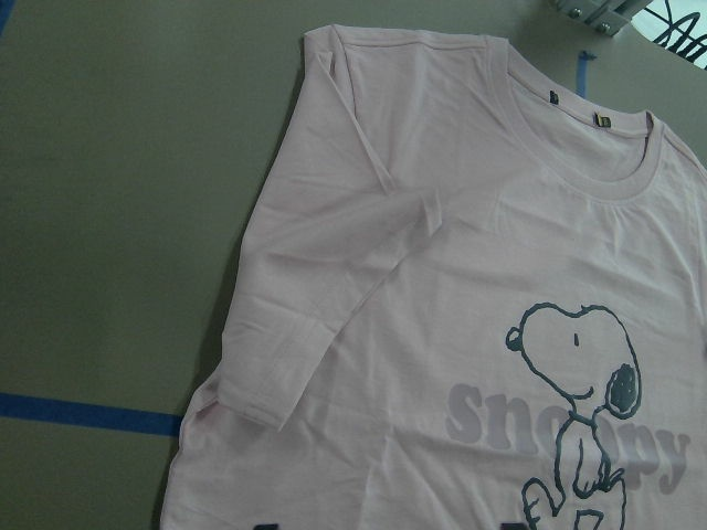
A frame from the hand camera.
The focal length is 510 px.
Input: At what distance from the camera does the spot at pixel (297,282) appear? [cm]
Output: Around 29.0 centimeters.
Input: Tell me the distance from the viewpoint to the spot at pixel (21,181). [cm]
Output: It's 25.0 centimeters away.
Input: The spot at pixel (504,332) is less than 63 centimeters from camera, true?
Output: Yes
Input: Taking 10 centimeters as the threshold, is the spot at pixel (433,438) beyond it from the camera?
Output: Yes
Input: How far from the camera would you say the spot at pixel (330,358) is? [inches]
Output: Looks like 11.3 inches.
